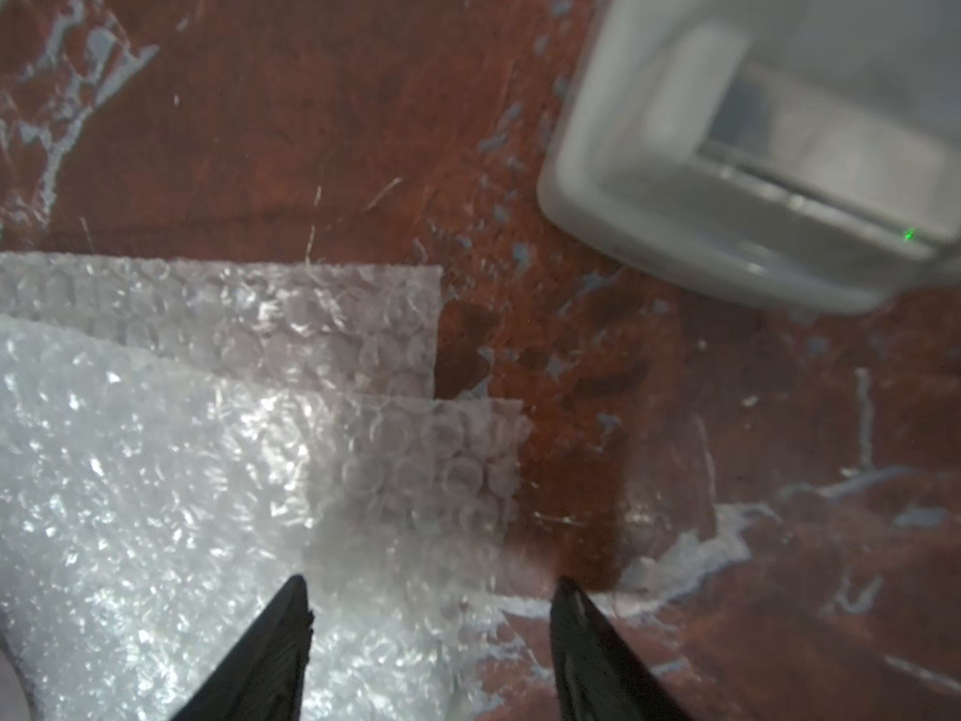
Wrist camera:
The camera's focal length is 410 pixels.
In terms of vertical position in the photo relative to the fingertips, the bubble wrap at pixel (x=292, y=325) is further up.
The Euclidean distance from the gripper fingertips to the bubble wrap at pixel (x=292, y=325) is 6.8 centimeters.
